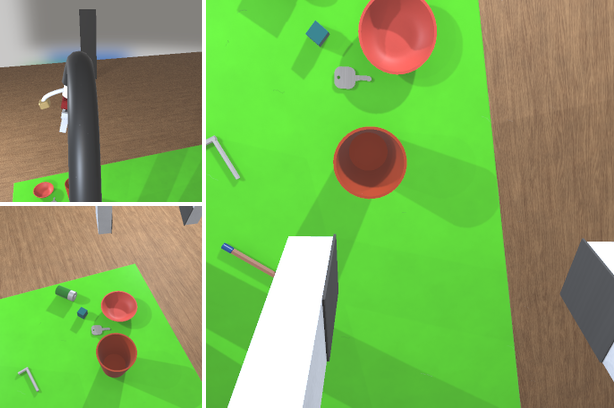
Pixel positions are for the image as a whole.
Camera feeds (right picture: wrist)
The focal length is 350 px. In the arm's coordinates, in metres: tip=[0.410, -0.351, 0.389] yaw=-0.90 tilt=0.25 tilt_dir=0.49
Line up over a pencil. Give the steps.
Pencil: pixel (248, 260)
Where the gripper would land: (382, 135)
Error right in the picture ≈ -0.174 m
Error up in the picture ≈ -0.175 m
Picture right, in the arm's axes = (cos(yaw), sin(yaw)) = (cos(-0.90), sin(-0.90)) = (0.622, -0.783)
Picture up, in the arm's axes = (-sin(yaw), cos(yaw)) = (0.783, 0.622)
Move = error right × picture right + error up × picture up = -0.174 × (0.622, -0.783) + (-0.175) × (0.783, 0.622) = (-0.245, 0.027) m
Target = tip + move = (0.410, -0.351) + (-0.245, 0.027) = (0.165, -0.324) m
Length of the move = √((-0.245)² + 0.027²) = 0.246 m
Already lined up (within 0.02 m)? 0.246 ≥ 0.02, so no
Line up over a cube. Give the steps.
Cube: pixel (318, 33)
Where the gripper would land: (382, 135)
Error right in the picture ≈ -0.074 m
Error up in the picture ≈ 0.110 m
Picture right, in the arm's axes = (cos(yaw), sin(yaw)) = (cos(-0.90), sin(-0.90)) = (0.622, -0.783)
Picture up, in the arm's axes = (-sin(yaw), cos(yaw)) = (0.783, 0.622)
Move = error right × picture right + error up × picture up = -0.074 × (0.622, -0.783) + 0.110 × (0.783, 0.622) = (0.040, 0.126) m
Target = tip + move = (0.410, -0.351) + (0.040, 0.126) = (0.450, -0.225) m
Length of the move = √(0.040² + 0.126²) = 0.132 m
Already lined up (within 0.02 m)? 0.132 ≥ 0.02, so no
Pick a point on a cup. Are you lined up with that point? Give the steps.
Cup: pixel (370, 162)
Where the gripper would land: (382, 135)
Error right in the picture ≈ -0.013 m
Error up in the picture ≈ -0.039 m
Picture right, in the arm's axes = (cos(yaw), sin(yaw)) = (cos(-0.90), sin(-0.90)) = (0.622, -0.783)
Picture up, in the arm's axes = (-sin(yaw), cos(yaw)) = (0.783, 0.622)
Move = error right × picture right + error up × picture up = -0.013 × (0.622, -0.783) + (-0.039) × (0.783, 0.622) = (-0.039, -0.014) m
Target = tip + move = (0.410, -0.351) + (-0.039, -0.014) = (0.371, -0.365) m
Length of the move = √((-0.039)² + (-0.014)²) = 0.041 m
Lined up (within 0.02 m)? 0.041 ≥ 0.02, so no
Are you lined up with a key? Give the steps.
Key: pixel (347, 77)
Where the gripper would land: (382, 135)
Error right in the picture ≈ -0.042 m
Error up in the picture ≈ 0.064 m
Picture right, in the arm's axes = (cos(yaw), sin(yaw)) = (cos(-0.90), sin(-0.90)) = (0.622, -0.783)
Picture up, in the arm's axes = (-sin(yaw), cos(yaw)) = (0.783, 0.622)
Move = error right × picture right + error up × picture up = -0.042 × (0.622, -0.783) + 0.064 × (0.783, 0.622) = (0.024, 0.073) m
Target = tip + move = (0.410, -0.351) + (0.024, 0.073) = (0.434, -0.278) m
Length of the move = √(0.024² + 0.073²) = 0.077 m
Lined up (within 0.02 m)? 0.077 ≥ 0.02, so no
